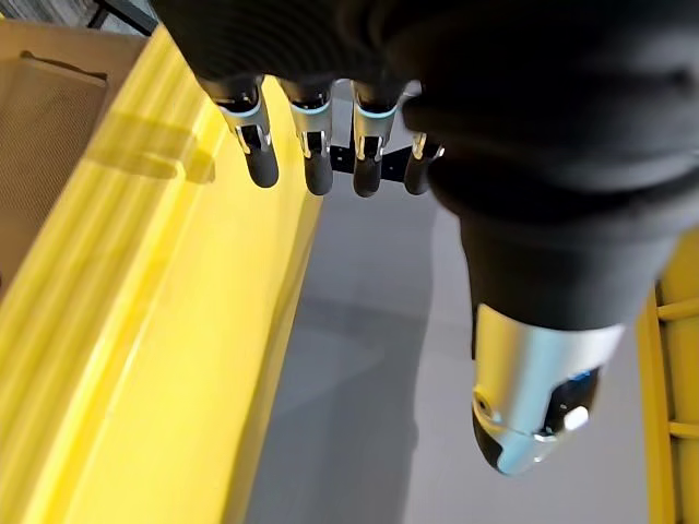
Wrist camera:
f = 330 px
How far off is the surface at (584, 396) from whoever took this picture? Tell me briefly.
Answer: Seen from the camera, the surface at (584, 396) lies at a depth of 7.1 cm.
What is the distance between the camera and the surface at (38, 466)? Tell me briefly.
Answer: Measured from the camera, the surface at (38, 466) is 10.6 cm away.
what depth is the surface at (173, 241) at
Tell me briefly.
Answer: The depth of the surface at (173, 241) is 14.6 cm.
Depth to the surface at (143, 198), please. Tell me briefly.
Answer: Seen from the camera, the surface at (143, 198) lies at a depth of 13.7 cm.
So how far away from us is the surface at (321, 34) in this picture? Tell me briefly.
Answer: The range from the camera to the surface at (321, 34) is 6.5 cm.
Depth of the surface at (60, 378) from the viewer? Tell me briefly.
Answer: In this image, the depth of the surface at (60, 378) is roughly 11.4 cm.
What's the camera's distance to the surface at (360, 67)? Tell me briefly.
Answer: Along the camera's viewing axis, the surface at (360, 67) is 7.4 cm out.
